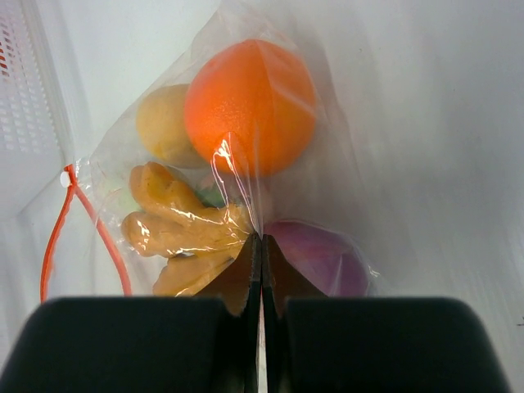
| required jaw opening for the orange ball | 7 cm. |
| distance from the orange ball at <250, 106> to the food at <160, 127> | 8 cm. |
| measured depth of the food at <160, 127> | 21 cm. |
